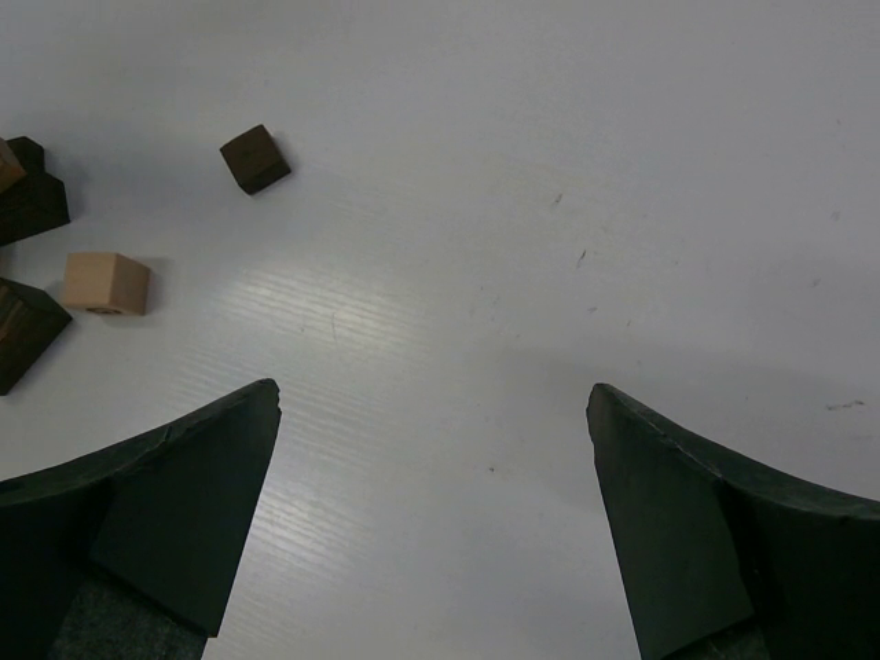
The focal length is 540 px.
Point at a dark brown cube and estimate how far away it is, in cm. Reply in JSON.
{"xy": [255, 161], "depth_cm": 30.6}
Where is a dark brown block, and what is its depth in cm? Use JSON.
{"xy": [35, 202], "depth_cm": 30.6}
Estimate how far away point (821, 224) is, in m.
0.282
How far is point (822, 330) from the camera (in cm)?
27.3
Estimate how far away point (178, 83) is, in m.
0.339
